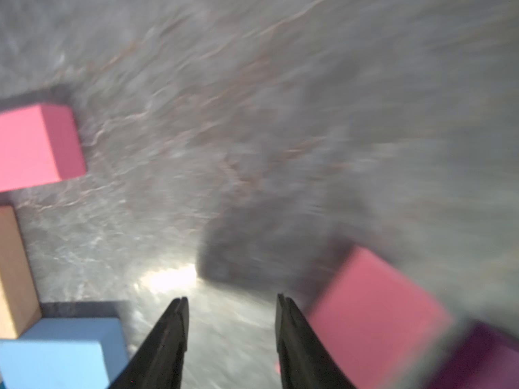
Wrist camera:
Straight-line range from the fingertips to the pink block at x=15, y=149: 10.5 cm.
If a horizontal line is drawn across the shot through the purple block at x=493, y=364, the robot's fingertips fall above it.
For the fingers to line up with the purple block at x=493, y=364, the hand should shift 9.8 cm right.
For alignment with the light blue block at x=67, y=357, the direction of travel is left.
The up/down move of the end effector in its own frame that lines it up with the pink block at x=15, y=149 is 5.9 cm up.
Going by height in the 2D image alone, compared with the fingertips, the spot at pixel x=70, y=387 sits lower.
